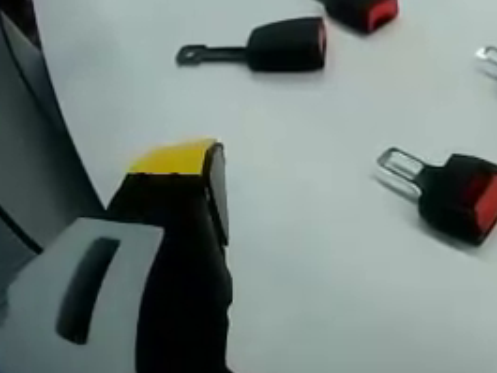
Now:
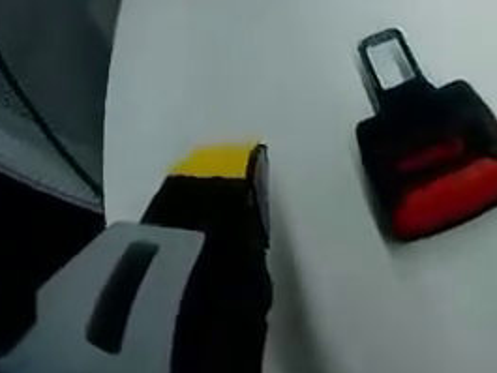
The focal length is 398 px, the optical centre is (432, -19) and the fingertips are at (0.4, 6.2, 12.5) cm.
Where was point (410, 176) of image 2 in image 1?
[470, 201]
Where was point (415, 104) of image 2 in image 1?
[440, 173]
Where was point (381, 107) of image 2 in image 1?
[421, 185]
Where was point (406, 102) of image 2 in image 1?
[436, 174]
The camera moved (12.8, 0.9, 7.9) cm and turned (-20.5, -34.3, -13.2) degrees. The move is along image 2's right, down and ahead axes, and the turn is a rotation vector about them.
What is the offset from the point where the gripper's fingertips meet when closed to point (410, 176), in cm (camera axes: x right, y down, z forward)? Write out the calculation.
In image 1: (470, 201)
Lens distortion: significant, but it mostly cancels in the depth
Without the rotation = (470, 201) rotated by (20.5, 34.3, 13.2) degrees = (688, 98)
Shift in x = 688 − 410 = 278 px
Pixels from centre = 688 − 432 = 256 px
Depth = (focal length × move right − pixels from centre × move ahead) / shift = (398 × 12.8 − 256 × 7.9) / 278 = (5094.4 − 2022.4) / 278 = 3072 / 278 = 11.1 cm
Right of the camera ≈ -0.7 cm
Down from the camera ≈ 6.0 cm
From the fingertips = (right, down, depth) − fingertips = (-0.7, 6.0, 11.1) − (0.4, 6.2, 12.5) = (-1.1, -0.2, -1.4) cm
Between the fingers? yes
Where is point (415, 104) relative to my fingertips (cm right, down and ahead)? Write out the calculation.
In image 1: (440, 173)
Lens distortion: significant, but it mostly cancels in the depth
Without the rotation = (440, 173) rotated by (20.5, 34.3, 13.2) degrees = (663, 59)
Shift in x = 663 − 415 = 248 px
Pixels from centre = 663 − 432 = 231 px
Depth = (focal length × move right − pixels from centre × move ahead) / shift = (398 × 12.8 − 231 × 7.9) / 248 = (5094.4 − 1824.9) / 248 = 3269.5 / 248 = 13.2 cm
Right of the camera = (x − centre x) × depth / focal length = (415 − 432) × 13.2 / 398 = -0.6 cm
Down from the camera = (y − centre y) × depth / focal length = (104 − (-19)) × 13.2 / 398 = 4.1 cm
From the fingertips = (right, down, depth) − fingertips = (-0.6, 4.1, 13.2) − (0.4, 6.2, 12.5) = (-1.0, -2.1, 0.7) cm
Between the fingers? no
